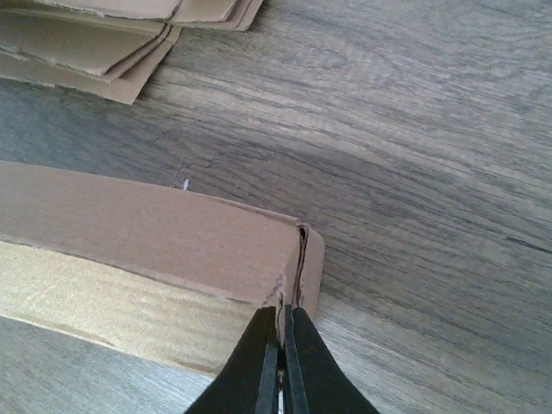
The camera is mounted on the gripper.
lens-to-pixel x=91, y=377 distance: 20.3 centimetres.
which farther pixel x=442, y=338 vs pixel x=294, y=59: Pixel x=294, y=59.
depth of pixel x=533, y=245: 17.5 centimetres.
